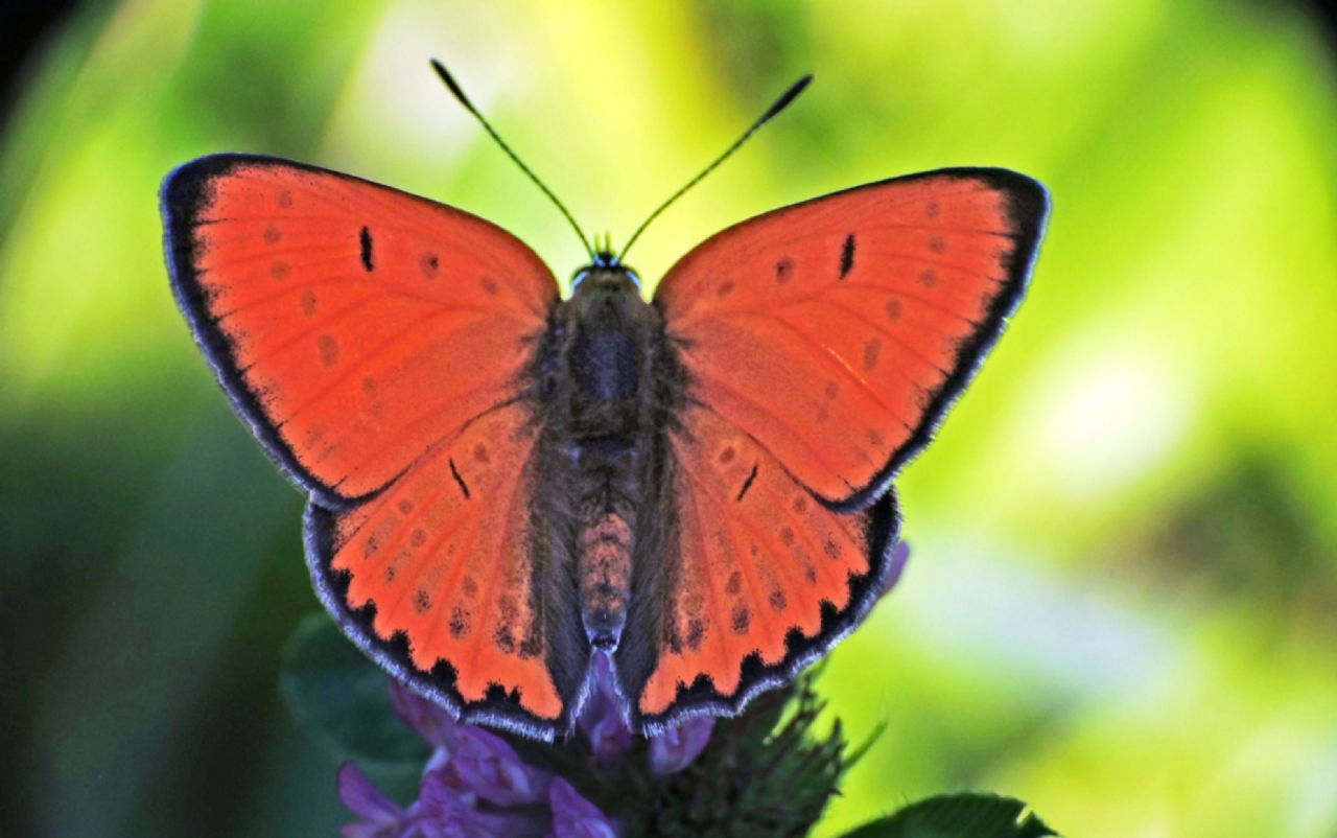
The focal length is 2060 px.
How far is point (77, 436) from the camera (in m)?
0.114
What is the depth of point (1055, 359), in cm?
12.2
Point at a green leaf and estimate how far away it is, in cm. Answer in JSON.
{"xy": [345, 699], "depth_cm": 9.7}
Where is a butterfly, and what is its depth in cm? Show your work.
Pixel: (595, 418)
Endpoints: (234, 405), (936, 425)
Span in pixels = √((936 - 234)² + (425 - 405)²) = 702 px
True span ≈ 2.7 cm
Depth = focal length · true span / span in pixels = 2060 · 2.7 / 702 = 7.9 cm
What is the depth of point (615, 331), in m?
0.084
